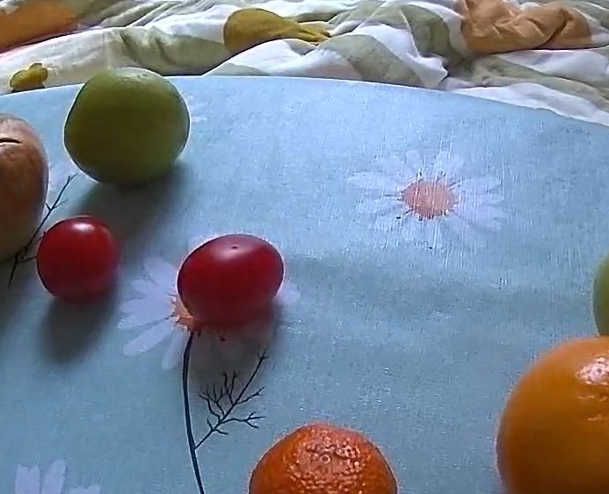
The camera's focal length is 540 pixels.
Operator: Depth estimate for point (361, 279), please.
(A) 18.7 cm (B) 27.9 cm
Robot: (A) 18.7 cm
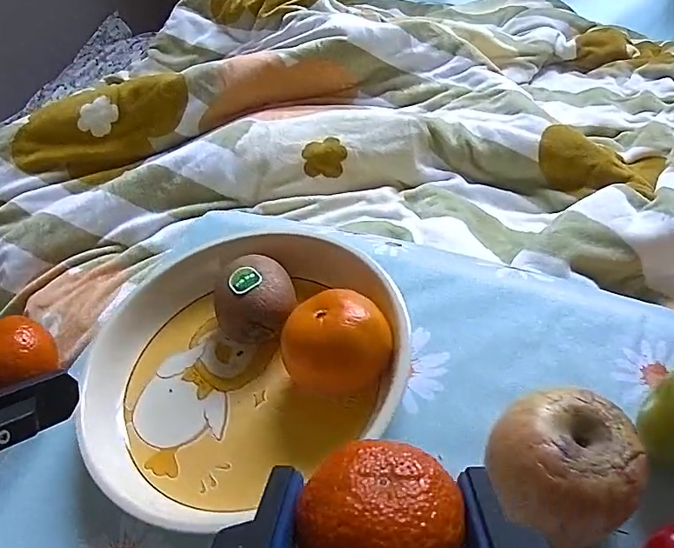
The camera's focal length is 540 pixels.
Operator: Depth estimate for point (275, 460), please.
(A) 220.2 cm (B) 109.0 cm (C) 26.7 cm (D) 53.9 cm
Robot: (C) 26.7 cm
